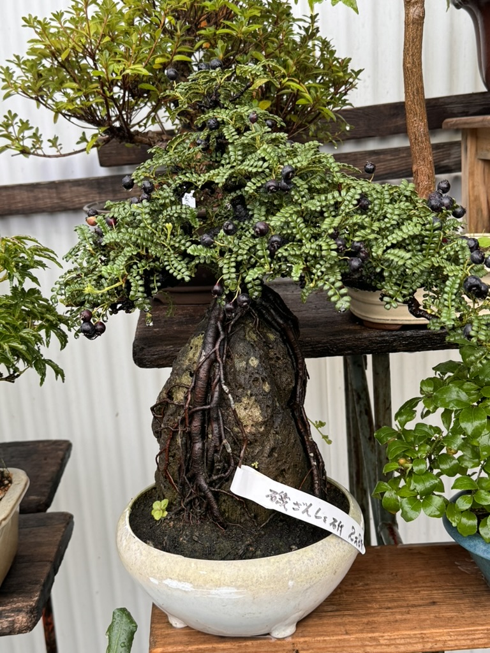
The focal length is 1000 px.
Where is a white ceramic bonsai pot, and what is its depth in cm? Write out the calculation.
Location: (238, 583)
Endpoints: (140, 583), (344, 575)
Apparent size = sqrt((344 - 140)^2 + (583 - 575)^2) = 204 px
Physical size ≈ 13.7 cm
Distance = focal length * physical size / apparent size = 1000 * 13.7 / 204 = 67.2 cm
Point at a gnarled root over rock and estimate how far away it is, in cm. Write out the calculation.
Location: (235, 414)
Endpoints: (213, 521), (266, 287)
Apparent size = sqrt((266 - 213)^2 + (521 - 287)^2) = 240 px
Physical size ≈ 17.0 cm
Distance = focal length * physical size / apparent size = 1000 * 17.0 / 240 = 70.8 cm
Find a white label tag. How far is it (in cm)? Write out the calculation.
Location: (296, 504)
Endpoints: (235, 475), (363, 535)
Apparent size = sqrt((363 - 235)^2 + (535 - 475)^2) = 141 px
Physical size ≈ 9.6 cm
Distance = focal length * physical size / apparent size = 1000 * 9.6 / 141 = 68.1 cm
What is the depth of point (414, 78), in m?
0.80
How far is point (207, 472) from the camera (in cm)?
69.4
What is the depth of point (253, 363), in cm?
70.1
